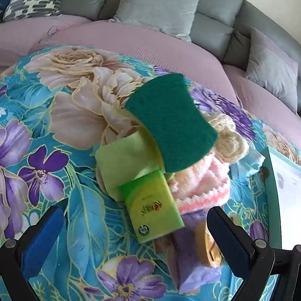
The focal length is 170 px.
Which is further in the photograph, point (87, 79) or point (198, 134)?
point (87, 79)

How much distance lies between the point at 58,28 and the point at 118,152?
72.0 cm

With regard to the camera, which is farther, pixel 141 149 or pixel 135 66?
pixel 135 66

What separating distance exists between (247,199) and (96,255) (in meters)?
0.230

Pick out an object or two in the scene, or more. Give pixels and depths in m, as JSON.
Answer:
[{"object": "pink knitted cloth", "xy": [198, 182], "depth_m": 0.197}, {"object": "yellow-green cloth", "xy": [124, 159], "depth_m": 0.181}]

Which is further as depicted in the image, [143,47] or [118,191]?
[143,47]

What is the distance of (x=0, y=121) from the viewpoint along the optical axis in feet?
0.572

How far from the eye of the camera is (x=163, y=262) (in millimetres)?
148

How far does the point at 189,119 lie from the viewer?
0.169 metres

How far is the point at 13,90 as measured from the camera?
0.685 feet

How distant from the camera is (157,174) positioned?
0.541 feet

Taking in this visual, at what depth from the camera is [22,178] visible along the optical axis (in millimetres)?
149

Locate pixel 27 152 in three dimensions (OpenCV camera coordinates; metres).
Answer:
(-0.151, 0.000, 0.169)

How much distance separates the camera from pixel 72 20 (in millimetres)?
632

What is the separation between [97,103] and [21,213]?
0.622 ft

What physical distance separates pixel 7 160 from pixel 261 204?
0.385 meters

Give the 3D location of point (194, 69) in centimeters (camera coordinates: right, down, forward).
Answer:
(14.3, -25.4, 47.9)

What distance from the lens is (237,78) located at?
675mm
